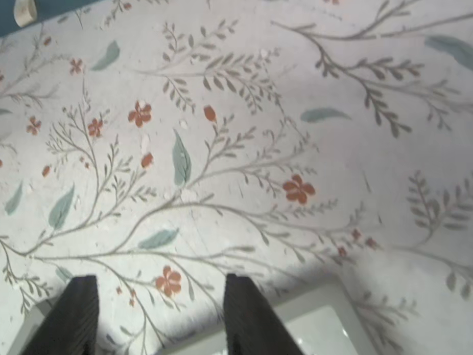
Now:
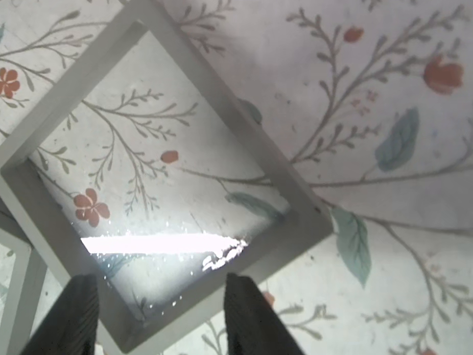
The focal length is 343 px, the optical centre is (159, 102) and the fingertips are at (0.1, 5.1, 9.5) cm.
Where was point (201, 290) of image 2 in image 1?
out of view
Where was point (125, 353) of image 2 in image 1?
out of view
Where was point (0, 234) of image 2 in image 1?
out of view
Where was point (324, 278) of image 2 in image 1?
out of view
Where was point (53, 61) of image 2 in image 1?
[218, 282]
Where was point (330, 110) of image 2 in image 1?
out of view
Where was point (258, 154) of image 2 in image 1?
out of view
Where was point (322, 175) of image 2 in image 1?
out of view
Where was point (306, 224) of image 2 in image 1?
out of view
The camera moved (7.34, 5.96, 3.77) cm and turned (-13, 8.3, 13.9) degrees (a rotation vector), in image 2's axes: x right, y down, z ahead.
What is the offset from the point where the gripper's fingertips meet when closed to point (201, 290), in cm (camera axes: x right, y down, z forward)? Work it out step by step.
Same point in image 1: out of view, so can't triangulate
Depth by eye: about 14.6 cm
Right of the camera: about 1.8 cm
Down from the camera: about 7.5 cm
Offset = (right, down, depth) - fingertips = (1.8, 7.5, 14.6) - (0.1, 5.1, 9.5) = (1.7, 2.4, 5.1) cm
Would closing now pinch that exact spot? no
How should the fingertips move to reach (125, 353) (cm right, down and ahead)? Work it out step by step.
Same point in image 1: out of view, so can't triangulate
Depth by eye: about 14.9 cm
Right of the camera: about -1.5 cm
Down from the camera: about 10.2 cm
Offset = (right, down, depth) - fingertips = (-1.5, 10.2, 14.9) - (0.1, 5.1, 9.5) = (-1.6, 5.1, 5.4) cm
Would closing now pinch that exact spot? no
